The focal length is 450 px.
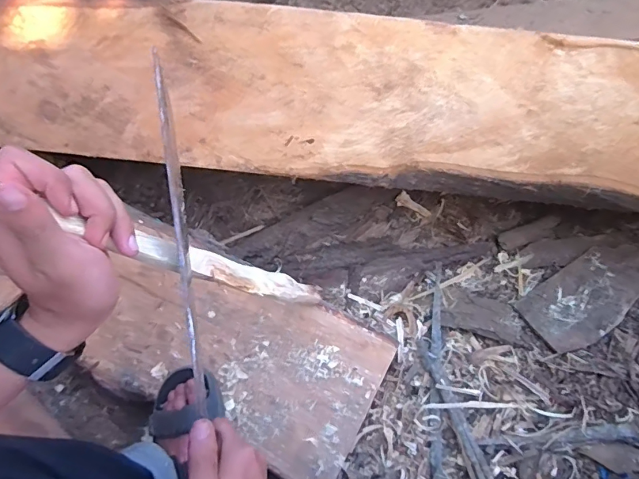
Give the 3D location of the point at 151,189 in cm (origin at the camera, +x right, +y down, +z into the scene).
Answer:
(-43.2, -13.0, 120.3)

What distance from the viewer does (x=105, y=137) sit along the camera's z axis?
825mm

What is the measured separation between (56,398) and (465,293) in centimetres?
79.4

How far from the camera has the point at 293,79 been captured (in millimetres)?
762

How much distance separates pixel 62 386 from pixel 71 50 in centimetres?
59.0

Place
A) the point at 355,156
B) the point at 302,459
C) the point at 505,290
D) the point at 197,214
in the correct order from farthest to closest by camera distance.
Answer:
the point at 197,214, the point at 505,290, the point at 355,156, the point at 302,459

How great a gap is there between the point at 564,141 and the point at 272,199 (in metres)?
0.66

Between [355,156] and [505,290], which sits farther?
[505,290]

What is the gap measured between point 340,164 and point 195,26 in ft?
1.09

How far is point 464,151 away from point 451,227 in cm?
28.5

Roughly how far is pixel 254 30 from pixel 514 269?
0.70 metres

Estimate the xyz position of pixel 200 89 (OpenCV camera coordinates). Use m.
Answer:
(-0.200, -0.256, 0.779)

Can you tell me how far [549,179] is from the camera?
737 mm

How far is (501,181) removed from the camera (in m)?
0.75

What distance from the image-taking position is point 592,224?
0.95 m

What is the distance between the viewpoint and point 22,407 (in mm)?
762

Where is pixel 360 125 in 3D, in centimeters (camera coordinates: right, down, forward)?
(7.2, -19.5, 75.3)

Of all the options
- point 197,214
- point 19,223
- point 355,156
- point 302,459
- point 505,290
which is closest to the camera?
point 19,223

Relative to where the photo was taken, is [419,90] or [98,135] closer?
[419,90]

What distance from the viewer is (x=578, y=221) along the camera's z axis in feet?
3.16

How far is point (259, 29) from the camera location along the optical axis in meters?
0.74

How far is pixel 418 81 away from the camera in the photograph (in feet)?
2.39
